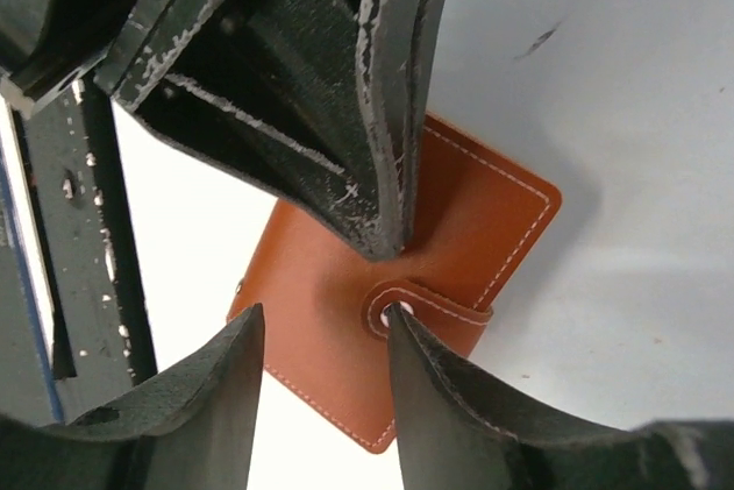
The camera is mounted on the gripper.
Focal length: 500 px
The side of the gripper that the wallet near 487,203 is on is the right.
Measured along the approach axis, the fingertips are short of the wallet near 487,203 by 0.019 metres.
